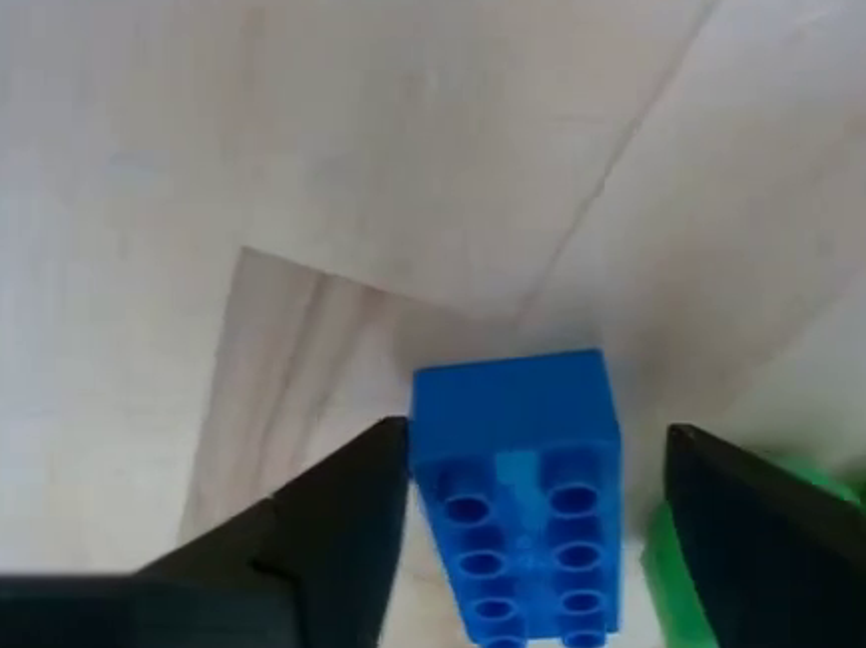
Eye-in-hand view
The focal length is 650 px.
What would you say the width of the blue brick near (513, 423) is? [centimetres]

Probably around 2.9 cm.

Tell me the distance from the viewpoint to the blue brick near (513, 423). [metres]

About 0.095 m.

